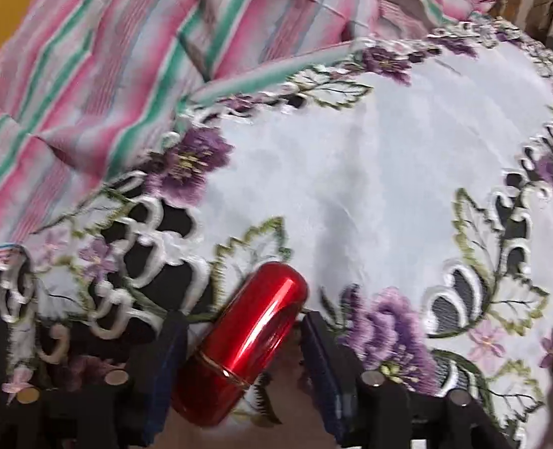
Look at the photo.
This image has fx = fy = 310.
The embroidered white tablecloth located at (376, 188) sits 6.5 inches from the camera.
The shiny red cylinder located at (250, 339) has a depth from the camera of 4.2 inches.
The distance of the embroidered white tablecloth located at (376, 188) from the surface at (278, 286) is about 3.4 inches.
The surface at (278, 286) appears at a camera distance of 4.7 inches.
For the surface at (456, 332) versus the surface at (356, 120), the deeper object is the surface at (356, 120).
